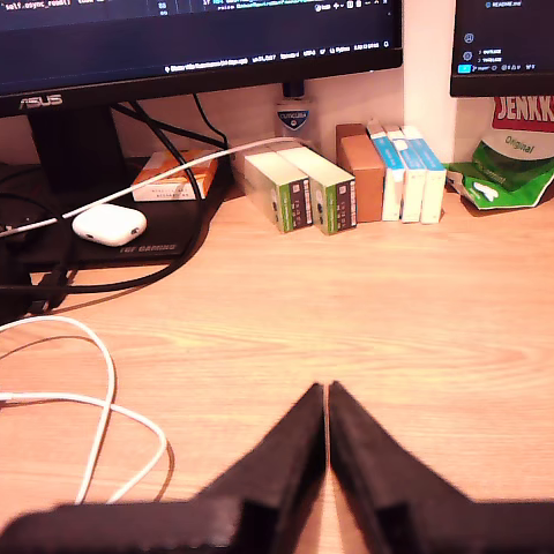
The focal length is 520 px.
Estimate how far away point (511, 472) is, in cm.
25.3
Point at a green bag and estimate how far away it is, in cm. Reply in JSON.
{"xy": [514, 156], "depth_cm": 53.7}
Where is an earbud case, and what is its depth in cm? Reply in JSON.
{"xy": [110, 223], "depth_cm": 46.0}
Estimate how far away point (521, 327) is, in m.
0.35
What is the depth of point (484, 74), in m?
0.44
